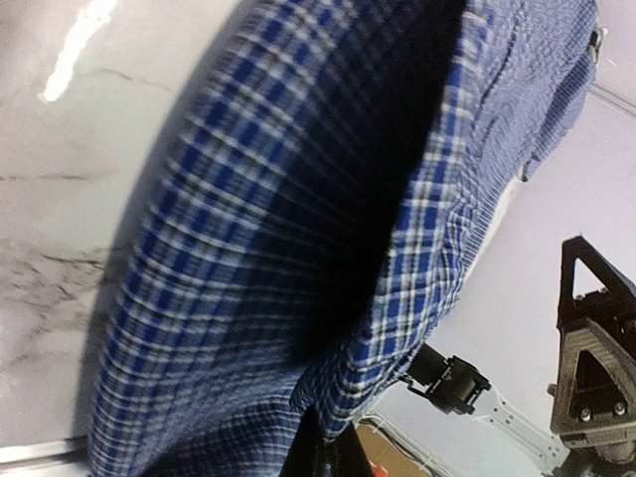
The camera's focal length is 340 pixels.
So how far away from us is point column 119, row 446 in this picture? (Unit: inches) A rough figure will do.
Somewhere near 3 inches.

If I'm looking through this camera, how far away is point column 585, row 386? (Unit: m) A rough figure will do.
Close to 0.14 meters.

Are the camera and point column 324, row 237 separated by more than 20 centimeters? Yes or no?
no

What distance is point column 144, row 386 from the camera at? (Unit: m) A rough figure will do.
Looks like 0.07 meters.

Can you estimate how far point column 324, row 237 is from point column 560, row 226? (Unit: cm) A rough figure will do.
My estimate is 75 centimeters.

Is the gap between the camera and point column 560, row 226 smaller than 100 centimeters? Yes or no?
yes

